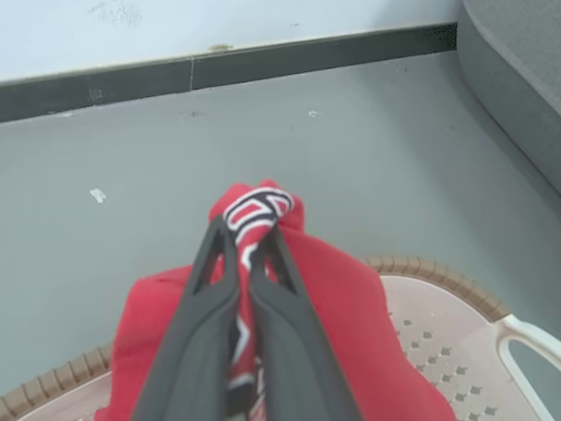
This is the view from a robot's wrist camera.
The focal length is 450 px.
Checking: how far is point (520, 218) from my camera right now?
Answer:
19.6 inches.
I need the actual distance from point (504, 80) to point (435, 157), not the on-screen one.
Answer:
4.2 inches.
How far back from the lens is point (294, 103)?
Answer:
20.5 inches.
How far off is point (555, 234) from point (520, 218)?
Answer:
1.5 inches.
